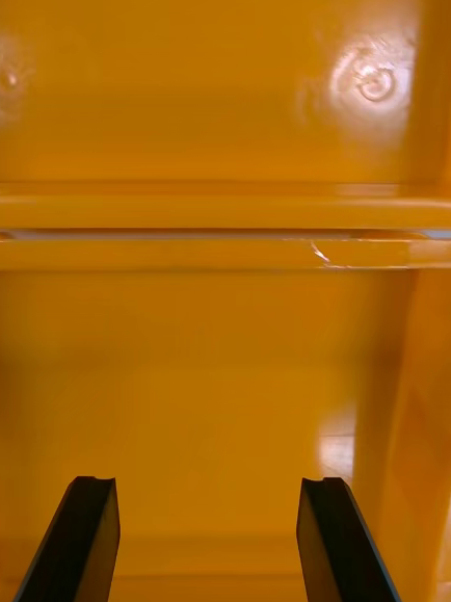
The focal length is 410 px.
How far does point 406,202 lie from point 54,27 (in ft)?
0.682

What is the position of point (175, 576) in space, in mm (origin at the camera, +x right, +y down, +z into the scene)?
(-41, 227, 338)

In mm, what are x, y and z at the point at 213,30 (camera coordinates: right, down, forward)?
(-7, -150, 221)

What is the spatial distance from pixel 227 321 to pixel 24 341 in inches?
5.36

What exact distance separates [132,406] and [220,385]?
64 mm

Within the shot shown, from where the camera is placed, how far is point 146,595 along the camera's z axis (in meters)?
0.326

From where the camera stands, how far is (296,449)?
30.9 centimetres

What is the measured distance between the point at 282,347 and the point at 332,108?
0.503ft

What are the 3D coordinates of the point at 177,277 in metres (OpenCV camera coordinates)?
(-0.031, -0.015, 0.262)

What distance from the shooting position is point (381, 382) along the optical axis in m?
0.297

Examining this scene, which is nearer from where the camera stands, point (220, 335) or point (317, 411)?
point (220, 335)

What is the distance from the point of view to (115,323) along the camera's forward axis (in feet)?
0.885

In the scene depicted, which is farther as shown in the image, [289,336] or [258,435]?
[258,435]

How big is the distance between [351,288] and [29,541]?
0.312 m

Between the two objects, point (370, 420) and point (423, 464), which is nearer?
point (423, 464)

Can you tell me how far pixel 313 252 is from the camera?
19.8 cm

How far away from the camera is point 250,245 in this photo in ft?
0.641

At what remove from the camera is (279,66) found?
9.03 inches

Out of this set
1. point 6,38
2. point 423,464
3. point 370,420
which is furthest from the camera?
point 370,420

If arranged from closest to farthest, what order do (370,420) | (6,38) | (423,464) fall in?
(6,38), (423,464), (370,420)

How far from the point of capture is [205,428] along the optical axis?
29.9 cm

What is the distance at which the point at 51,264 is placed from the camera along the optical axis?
19.1 centimetres

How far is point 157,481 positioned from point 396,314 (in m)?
0.212
